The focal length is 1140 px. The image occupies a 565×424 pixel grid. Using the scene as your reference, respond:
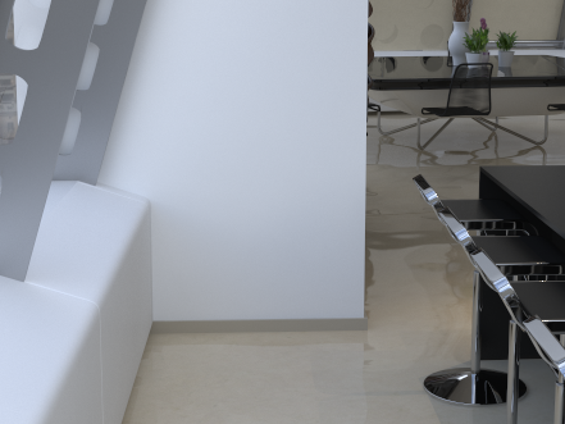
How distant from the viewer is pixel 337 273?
5.30 m

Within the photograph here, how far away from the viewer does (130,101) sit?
201 inches

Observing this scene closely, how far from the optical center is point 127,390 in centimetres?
433

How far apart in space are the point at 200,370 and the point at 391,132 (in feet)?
23.2

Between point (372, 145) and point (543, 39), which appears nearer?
point (372, 145)

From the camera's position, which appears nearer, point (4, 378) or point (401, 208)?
point (4, 378)

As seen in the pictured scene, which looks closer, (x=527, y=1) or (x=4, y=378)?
(x=4, y=378)

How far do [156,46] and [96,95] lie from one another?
1.12 feet

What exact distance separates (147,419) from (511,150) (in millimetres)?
7050

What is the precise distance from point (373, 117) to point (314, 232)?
8.02 metres

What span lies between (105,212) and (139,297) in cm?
38

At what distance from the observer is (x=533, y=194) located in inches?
163

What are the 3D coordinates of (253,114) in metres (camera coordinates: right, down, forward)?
(-0.13, -0.44, 5.14)

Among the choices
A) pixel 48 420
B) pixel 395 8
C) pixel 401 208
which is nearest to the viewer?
pixel 48 420

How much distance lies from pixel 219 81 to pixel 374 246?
2.18 metres

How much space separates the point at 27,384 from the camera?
9.32 feet

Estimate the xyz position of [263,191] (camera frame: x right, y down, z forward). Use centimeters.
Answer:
(-9, -9, 521)

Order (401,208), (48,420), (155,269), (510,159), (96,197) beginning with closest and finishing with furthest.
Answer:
(48,420) → (96,197) → (155,269) → (401,208) → (510,159)

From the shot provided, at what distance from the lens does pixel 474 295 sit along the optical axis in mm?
4497

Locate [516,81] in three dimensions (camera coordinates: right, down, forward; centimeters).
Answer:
(211, -117, 1005)

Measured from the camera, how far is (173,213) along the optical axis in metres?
5.23

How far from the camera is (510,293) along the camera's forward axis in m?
3.00

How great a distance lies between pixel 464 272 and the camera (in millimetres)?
6354
